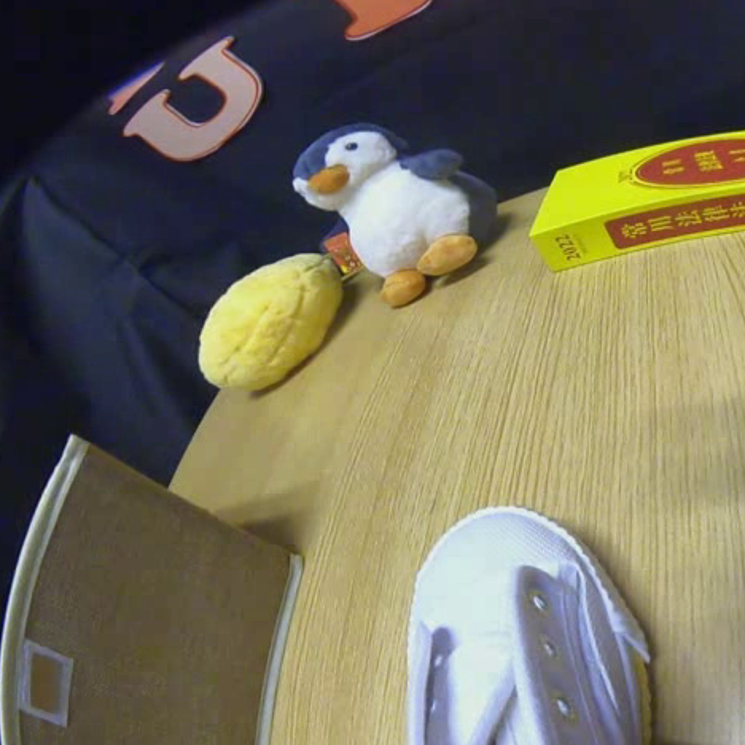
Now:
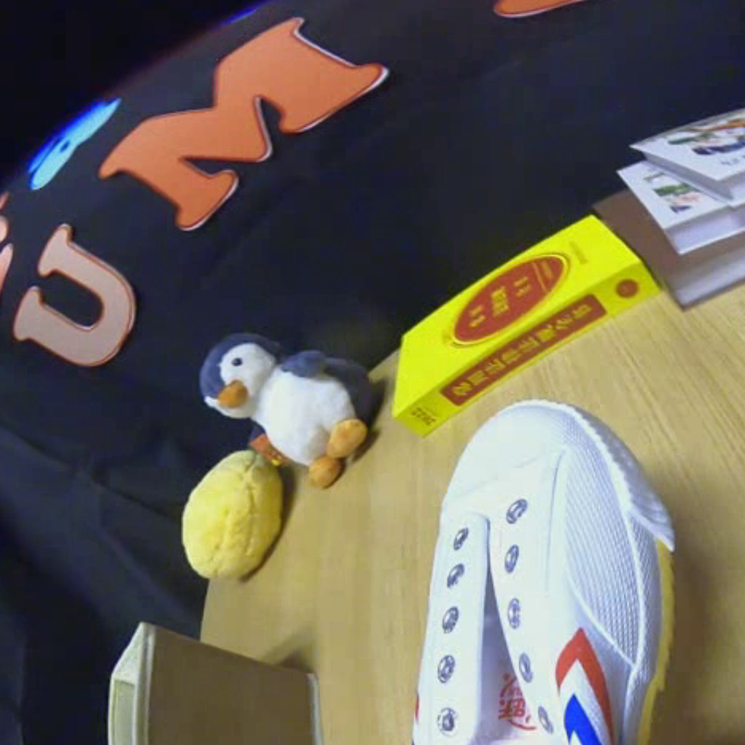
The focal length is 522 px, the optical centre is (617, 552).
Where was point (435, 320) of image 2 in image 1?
[610, 162]
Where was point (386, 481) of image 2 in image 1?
[482, 313]
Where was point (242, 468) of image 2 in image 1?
[303, 268]
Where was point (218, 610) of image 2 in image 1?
[215, 428]
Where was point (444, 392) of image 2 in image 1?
[609, 226]
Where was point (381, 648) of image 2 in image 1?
[407, 531]
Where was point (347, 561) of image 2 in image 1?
[397, 401]
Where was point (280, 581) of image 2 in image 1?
[299, 407]
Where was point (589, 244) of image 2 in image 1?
out of view
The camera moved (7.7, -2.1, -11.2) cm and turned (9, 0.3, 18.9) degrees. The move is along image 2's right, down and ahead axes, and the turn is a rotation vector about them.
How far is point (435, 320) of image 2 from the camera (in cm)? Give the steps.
Same point in image 1: (610, 162)
Lens distortion: too large to triangulate
Estimated depth ≈ 48.6 cm
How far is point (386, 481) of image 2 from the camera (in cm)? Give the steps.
Same point in image 1: (482, 313)
Lens distortion: too large to triangulate
Estimated depth ≈ 45.0 cm
